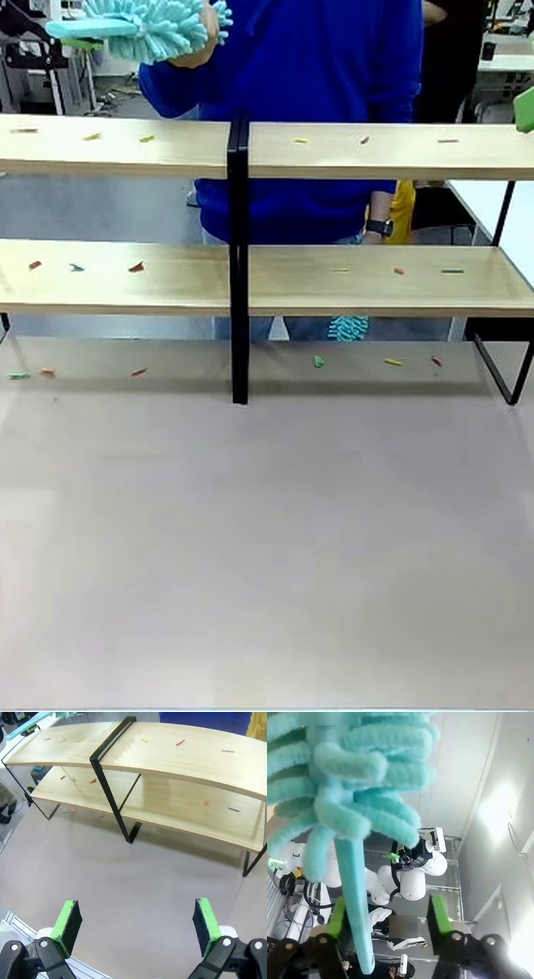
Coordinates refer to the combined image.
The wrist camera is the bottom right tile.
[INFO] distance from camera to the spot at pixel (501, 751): 2.61 m.
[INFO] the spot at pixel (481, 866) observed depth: 3.09 m.
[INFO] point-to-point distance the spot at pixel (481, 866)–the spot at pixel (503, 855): 0.66 m.
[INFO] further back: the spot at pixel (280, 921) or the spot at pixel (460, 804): The spot at pixel (460, 804).
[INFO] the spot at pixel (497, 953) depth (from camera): 0.09 m.
